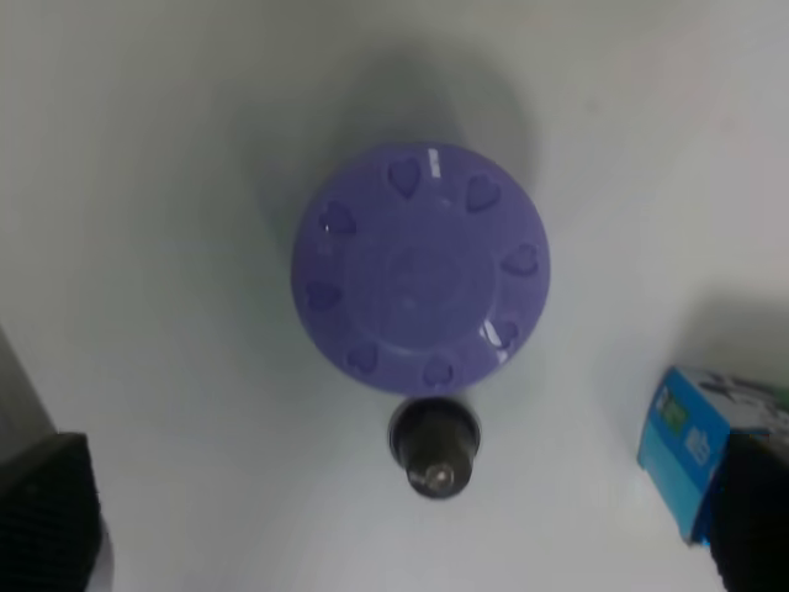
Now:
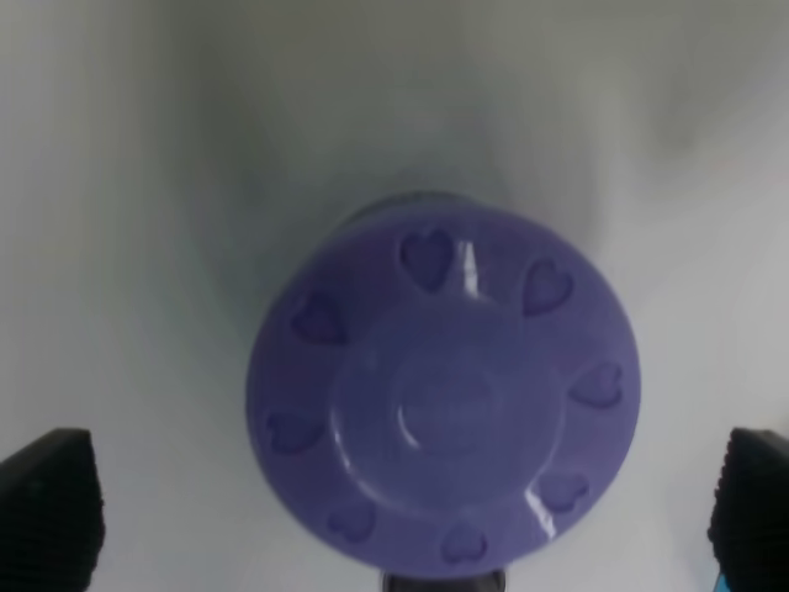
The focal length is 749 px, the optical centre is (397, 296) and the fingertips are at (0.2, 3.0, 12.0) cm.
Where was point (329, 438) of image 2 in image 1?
[346, 298]
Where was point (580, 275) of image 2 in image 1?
[505, 186]
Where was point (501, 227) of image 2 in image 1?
[451, 155]
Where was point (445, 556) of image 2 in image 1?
[426, 381]
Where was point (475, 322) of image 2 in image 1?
[436, 218]
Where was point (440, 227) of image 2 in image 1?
[412, 155]
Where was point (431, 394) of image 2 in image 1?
[410, 265]
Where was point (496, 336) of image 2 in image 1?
[450, 226]
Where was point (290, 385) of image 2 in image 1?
[319, 263]
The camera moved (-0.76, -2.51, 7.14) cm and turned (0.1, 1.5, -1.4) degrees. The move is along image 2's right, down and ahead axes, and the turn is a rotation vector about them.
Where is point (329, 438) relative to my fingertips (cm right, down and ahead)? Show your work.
In image 1: (346, 298)
Lens distortion: small
With the camera's turn undone = (346, 298) rotated by (-0.1, -1.5, 1.4) degrees = (326, 298)
Parallax in y = 298 - 438 = -140 px
Pixels from centre = 298 - 296 = 2 px
Depth = (focal length * move down - pixels from centre * move ahead) / parallax = (749 * (-2.51) - 2 * 7.14) / (-140) = (-1879.99 - 14.28) / (-140) = -1894.27 / (-140) = 13.5 cm
Right of the camera = (x - centre x) * depth / focal length = (329 - 397) * 13.5 / 749 = -1.2 cm
Down from the camera = (y - centre y) * depth / focal length = (438 - 296) * 13.5 / 749 = 2.6 cm
Offset = (right, down, depth) - fingertips = (-1.2, 2.6, 13.5) - (0.2, 3.0, 12.0) = (-1.4, -0.4, 1.5) cm
Would the fingertips close on that exact spot? no
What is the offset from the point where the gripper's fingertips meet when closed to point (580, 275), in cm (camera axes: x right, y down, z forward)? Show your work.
In image 1: (505, 186)
Lens distortion: small
With the camera's turn undone = (505, 186) rotated by (-0.1, -1.5, 1.4) degrees = (488, 190)
Parallax in x = 488 - 580 = -92 px
Pixels from centre = 488 - 397 = 91 px
Depth = (focal length * move right - pixels from centre * move ahead) / parallax = (749 * (-0.76) - 91 * 7.14) / (-92) = (-569.24 - 649.74) / (-92) = -1218.98 / (-92) = 13.2 cm
Right of the camera = (x - centre x) * depth / focal length = (580 - 397) * 13.2 / 749 = 3.2 cm
Down from the camera = (y - centre y) * depth / focal length = (275 - 296) * 13.2 / 749 = -0.4 cm
Offset = (right, down, depth) - fingertips = (3.2, -0.4, 13.2) - (0.2, 3.0, 12.0) = (3.0, -3.4, 1.2) cm
Would the fingertips close on that exact spot? no
